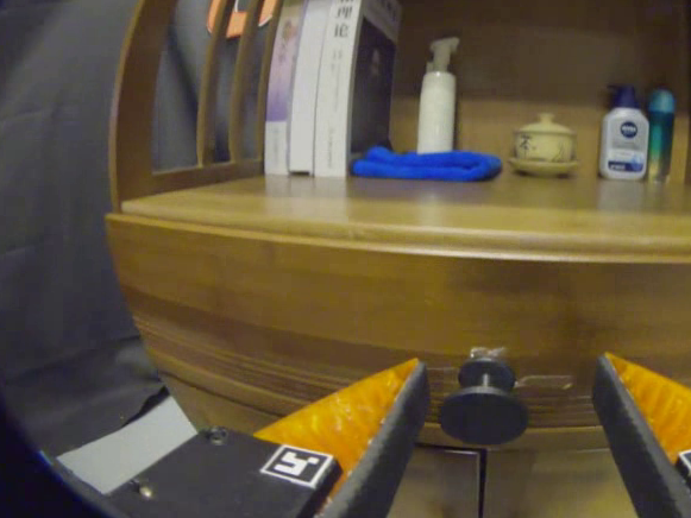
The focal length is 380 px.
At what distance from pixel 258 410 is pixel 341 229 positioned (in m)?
0.172

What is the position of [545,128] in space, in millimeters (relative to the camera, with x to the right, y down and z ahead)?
(208, -163, 349)

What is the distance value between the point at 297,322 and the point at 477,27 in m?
0.467

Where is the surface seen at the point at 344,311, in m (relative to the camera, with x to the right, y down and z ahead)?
(-0.002, 0.030, 0.195)

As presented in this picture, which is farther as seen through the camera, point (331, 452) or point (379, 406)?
point (379, 406)

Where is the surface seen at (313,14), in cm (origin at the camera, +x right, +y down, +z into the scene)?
(-6.8, -28.9, 33.9)

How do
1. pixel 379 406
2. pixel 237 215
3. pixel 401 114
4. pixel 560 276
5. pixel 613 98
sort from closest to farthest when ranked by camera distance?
pixel 379 406
pixel 560 276
pixel 237 215
pixel 613 98
pixel 401 114

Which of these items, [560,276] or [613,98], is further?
[613,98]

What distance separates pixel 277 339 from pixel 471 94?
0.414m

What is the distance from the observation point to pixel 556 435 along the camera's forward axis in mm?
173

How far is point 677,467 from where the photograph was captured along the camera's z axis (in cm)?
5.1

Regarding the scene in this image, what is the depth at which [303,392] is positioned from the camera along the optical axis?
0.228 metres

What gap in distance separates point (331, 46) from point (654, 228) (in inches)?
13.96

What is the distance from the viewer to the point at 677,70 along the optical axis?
298 millimetres

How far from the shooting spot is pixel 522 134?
369mm

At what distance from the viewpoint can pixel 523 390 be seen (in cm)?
17.1

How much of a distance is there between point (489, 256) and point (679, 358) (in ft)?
0.394

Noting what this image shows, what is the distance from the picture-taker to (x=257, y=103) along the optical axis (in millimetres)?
397

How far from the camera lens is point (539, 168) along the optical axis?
0.363m

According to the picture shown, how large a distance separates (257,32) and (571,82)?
39.9 cm

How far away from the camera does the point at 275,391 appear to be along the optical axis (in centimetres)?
23.8

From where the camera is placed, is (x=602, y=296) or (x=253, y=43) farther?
(x=253, y=43)

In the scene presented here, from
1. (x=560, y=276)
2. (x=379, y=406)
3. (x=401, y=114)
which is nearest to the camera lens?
(x=379, y=406)
